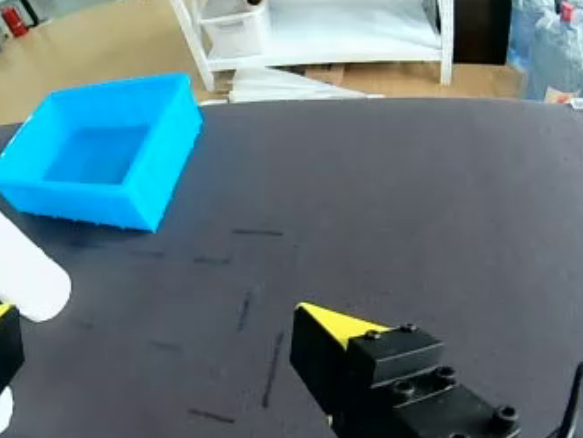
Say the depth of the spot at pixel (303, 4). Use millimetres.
1685 millimetres

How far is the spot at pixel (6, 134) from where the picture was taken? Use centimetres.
52.3 centimetres

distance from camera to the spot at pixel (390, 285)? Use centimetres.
29.4 centimetres

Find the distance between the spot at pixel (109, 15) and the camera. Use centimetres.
275.1 centimetres

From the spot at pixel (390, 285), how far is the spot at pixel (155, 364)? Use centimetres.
19.6 centimetres

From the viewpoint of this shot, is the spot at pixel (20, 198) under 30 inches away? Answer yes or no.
yes

